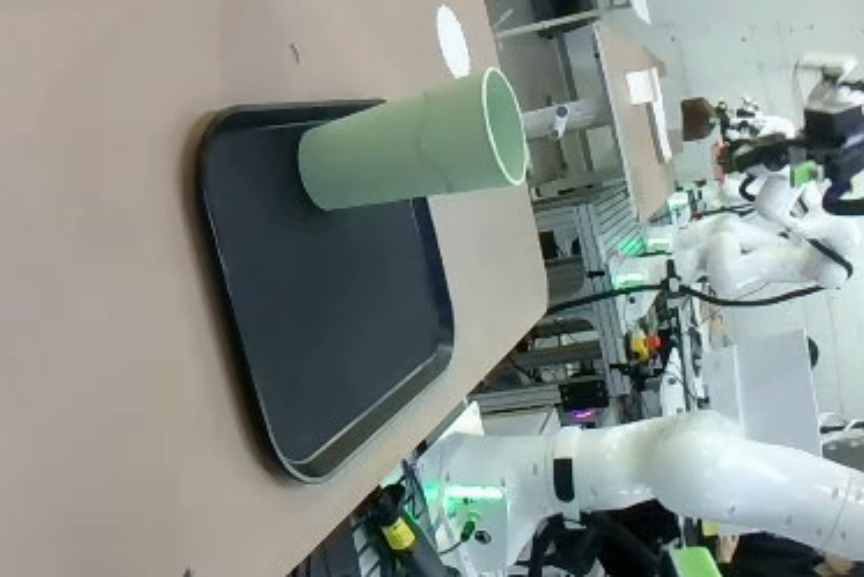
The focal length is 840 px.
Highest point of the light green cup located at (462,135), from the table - 6 inches
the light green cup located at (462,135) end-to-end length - 7 inches
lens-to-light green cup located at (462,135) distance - 22 inches
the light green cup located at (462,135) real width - 3 inches
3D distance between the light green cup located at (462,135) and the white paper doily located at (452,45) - 19 inches
